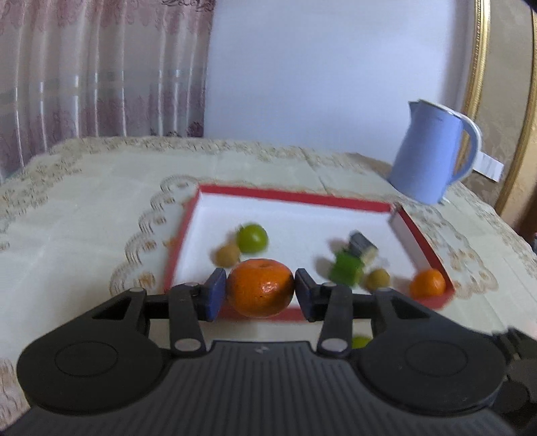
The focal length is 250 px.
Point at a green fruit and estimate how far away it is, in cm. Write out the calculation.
Location: (252, 238)
Opposite edges: (237, 243), (267, 233)
Apparent span = sqrt((267 - 237)**2 + (243 - 233)**2) = 32 px
Actual span ~ 3.5 cm
Depth = focal length * actual span / apparent span = 250 * 3.5 / 32 = 27.3 cm
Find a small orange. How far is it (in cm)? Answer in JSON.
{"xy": [260, 286], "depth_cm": 13.0}
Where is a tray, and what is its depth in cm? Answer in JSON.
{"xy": [306, 227], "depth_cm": 34.2}
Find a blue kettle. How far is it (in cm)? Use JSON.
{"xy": [424, 165], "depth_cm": 47.6}
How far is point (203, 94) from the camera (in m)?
1.21
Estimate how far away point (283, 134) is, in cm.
118.3
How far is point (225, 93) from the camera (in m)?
1.17
